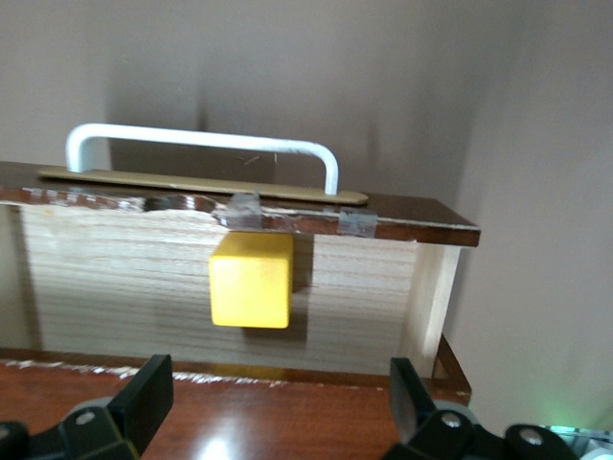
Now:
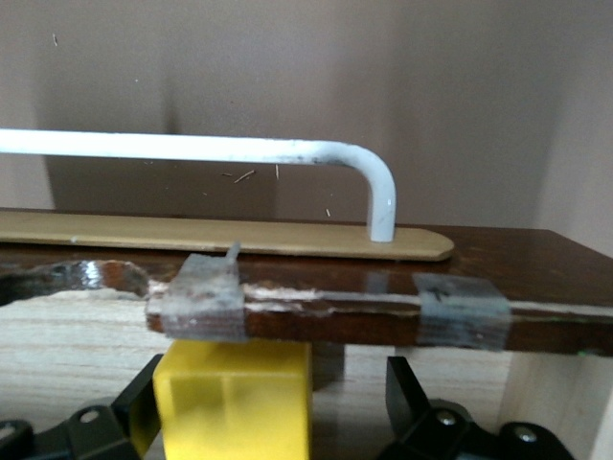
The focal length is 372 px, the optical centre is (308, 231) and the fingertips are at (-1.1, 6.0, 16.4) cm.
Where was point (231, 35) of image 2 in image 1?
[248, 62]
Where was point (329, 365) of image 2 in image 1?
[303, 275]
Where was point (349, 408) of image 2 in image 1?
[314, 305]
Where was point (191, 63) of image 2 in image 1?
[218, 79]
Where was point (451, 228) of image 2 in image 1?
[376, 194]
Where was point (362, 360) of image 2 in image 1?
[323, 273]
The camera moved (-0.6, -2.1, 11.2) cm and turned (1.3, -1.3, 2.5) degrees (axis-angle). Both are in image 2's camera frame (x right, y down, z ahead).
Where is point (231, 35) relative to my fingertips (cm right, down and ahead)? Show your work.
In image 1: (248, 62)
Lens distortion: small
Corrected for the turn = (248, 62) rotated by (-1.3, 1.3, -2.5) degrees = (250, 75)
Disparity in y = 75 − 35 = 40 px
Pixels from centre = 75 − 231 = -156 px
Depth = (focal length × move down − pixels from centre × move ahead) / disparity = (372 × (-2.1) − (-156) × 11.2) / 40 = (-781.2 − (-1747.2)) / 40 = 966 / 40 = 24.1 cm
Right of the camera ≈ -5.1 cm
Down from the camera ≈ -12.8 cm
Offset = (right, down, depth) − fingertips = (-5.1, -12.8, 24.1) − (-1.1, 6.0, 16.4) = (-4.0, -18.8, 7.7) cm
Between the fingers? no
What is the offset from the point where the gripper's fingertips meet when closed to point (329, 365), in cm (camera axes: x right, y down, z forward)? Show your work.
In image 1: (303, 275)
Lens distortion: small
Corrected for the turn = (303, 275) rotated by (-1.3, 1.3, -2.5) degrees = (314, 284)
Disparity in y = 284 − 365 = -81 px
Pixels from centre = 284 − 231 = 53 px
Depth = (focal length × move down − pixels from centre × move ahead) / disparity = (372 × (-2.1) − 53 × 11.2) / (-81) = (-781.2 − 593.6) / (-81) = -1374.8 / (-81) = 17.0 cm
Right of the camera = (x − centre x) × depth / focal length = (329 − 308) × 17.0 / 372 = 1.0 cm
Down from the camera = (y − centre y) × depth / focal length = (365 − 231) × 17.0 / 372 = 6.1 cm
Offset = (right, down, depth) − fingertips = (1.0, 6.1, 17.0) − (-1.1, 6.0, 16.4) = (2.1, 0.1, 0.6) cm
Between the fingers? maybe
